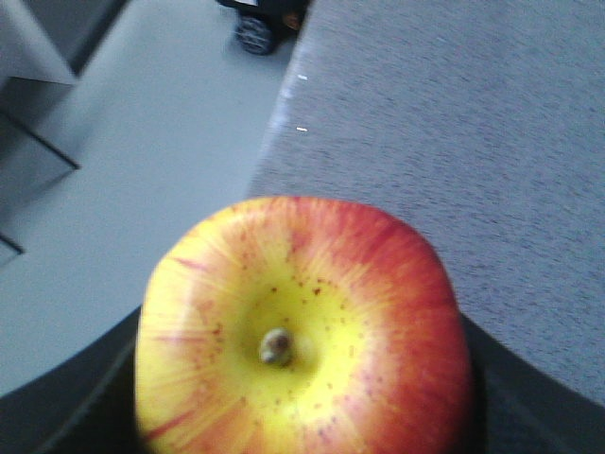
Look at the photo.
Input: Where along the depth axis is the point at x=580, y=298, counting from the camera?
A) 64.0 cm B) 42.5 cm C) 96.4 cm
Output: B) 42.5 cm
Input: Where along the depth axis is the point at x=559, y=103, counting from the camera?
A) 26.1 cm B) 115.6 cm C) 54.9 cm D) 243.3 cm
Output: C) 54.9 cm
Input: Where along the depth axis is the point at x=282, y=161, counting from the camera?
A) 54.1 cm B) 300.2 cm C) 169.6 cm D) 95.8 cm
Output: A) 54.1 cm
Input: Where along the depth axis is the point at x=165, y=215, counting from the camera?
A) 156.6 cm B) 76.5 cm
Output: A) 156.6 cm
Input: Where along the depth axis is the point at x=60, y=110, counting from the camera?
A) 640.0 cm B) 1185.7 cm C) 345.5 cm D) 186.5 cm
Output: D) 186.5 cm
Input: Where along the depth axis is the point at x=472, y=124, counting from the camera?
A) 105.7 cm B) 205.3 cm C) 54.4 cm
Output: C) 54.4 cm
